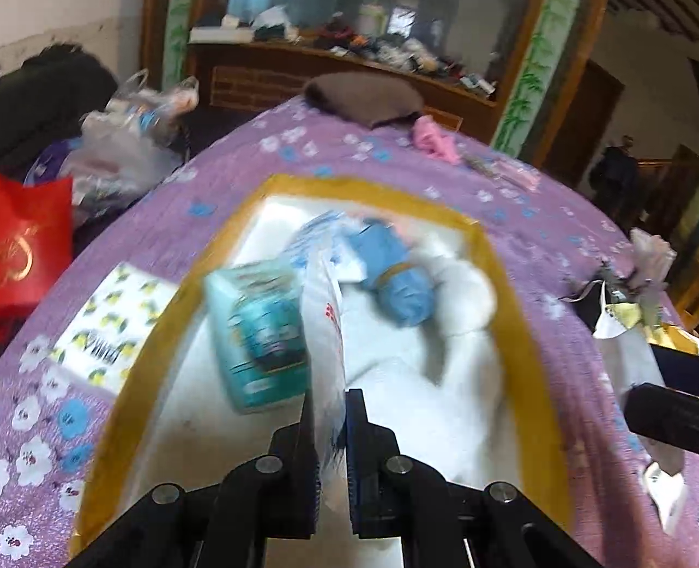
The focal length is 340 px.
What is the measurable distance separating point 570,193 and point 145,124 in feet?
3.82

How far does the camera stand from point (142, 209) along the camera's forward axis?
0.22 metres

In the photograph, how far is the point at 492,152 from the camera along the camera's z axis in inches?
24.44

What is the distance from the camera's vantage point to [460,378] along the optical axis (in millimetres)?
167

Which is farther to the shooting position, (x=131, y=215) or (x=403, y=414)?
(x=131, y=215)

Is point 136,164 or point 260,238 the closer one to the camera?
point 260,238

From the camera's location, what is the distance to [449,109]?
1.06m

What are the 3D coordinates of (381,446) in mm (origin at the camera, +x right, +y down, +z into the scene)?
(10, 46, 87)

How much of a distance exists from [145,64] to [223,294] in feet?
4.99

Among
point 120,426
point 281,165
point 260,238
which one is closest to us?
point 120,426

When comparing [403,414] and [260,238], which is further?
[260,238]

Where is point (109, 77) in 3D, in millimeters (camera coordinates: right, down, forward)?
(-854, -791, 817)

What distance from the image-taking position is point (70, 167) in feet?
1.90

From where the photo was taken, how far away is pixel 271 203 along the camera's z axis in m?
0.26

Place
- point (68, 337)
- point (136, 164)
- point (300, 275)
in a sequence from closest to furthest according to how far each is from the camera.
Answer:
1. point (68, 337)
2. point (300, 275)
3. point (136, 164)

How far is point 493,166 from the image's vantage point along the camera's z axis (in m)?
0.56

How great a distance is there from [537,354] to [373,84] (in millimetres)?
525

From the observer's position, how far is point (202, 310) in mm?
163

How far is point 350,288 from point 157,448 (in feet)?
0.45

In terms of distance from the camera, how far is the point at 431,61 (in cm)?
100.4

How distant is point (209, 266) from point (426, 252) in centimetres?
15.0

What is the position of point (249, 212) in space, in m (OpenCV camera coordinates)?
(-0.070, -0.052, 0.228)

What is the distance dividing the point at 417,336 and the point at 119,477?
0.561ft
